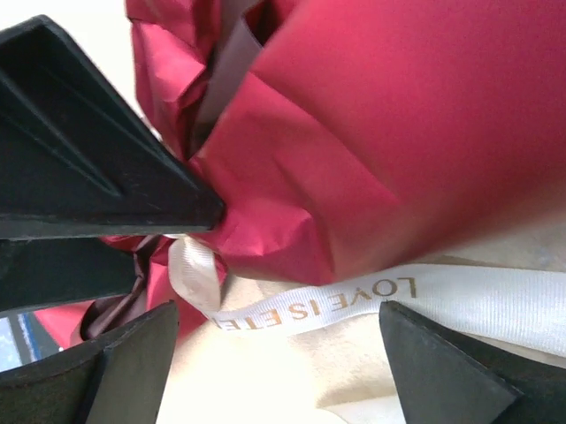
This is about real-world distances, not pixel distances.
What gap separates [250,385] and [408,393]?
12.5 centimetres

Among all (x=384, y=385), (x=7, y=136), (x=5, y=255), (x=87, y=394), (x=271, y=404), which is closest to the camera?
(x=87, y=394)

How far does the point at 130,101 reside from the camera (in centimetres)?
24.4

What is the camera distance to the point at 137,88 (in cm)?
14.3

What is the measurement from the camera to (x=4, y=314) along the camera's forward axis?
6.88 inches

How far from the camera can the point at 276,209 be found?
123 millimetres

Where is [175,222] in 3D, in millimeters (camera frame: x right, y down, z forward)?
(-35, 3, 125)

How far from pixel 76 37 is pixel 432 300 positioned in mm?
293

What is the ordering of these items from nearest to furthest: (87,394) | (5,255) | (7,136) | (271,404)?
(87,394) → (7,136) → (5,255) → (271,404)

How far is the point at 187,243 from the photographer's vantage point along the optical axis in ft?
0.53

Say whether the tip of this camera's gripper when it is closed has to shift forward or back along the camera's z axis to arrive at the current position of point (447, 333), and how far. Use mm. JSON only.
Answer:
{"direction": "back", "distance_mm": 44}

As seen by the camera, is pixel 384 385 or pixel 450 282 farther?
pixel 384 385

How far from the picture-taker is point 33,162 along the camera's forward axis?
10.5 cm

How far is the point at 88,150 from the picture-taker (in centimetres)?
11.4

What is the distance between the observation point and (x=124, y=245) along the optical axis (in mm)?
200

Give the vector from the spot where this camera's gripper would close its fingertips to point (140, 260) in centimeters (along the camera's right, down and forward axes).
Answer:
(-7.5, -1.2, 6.0)

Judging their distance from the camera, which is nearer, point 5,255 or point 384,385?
point 384,385

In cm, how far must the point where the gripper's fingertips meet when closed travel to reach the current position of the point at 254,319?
4.5

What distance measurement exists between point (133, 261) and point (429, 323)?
0.16 meters

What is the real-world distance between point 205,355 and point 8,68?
7.18 inches

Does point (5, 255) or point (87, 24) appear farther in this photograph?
point (87, 24)

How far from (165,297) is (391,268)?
10.8 cm

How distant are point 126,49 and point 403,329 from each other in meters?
0.23

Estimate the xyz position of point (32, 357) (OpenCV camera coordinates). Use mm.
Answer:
(-267, 155, 403)

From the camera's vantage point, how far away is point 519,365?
3.02 inches

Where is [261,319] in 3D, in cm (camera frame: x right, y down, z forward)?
(-1.0, 5.2, 18.4)

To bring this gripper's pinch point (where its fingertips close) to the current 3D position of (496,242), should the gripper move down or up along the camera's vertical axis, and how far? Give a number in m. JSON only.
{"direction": "up", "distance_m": 0.028}
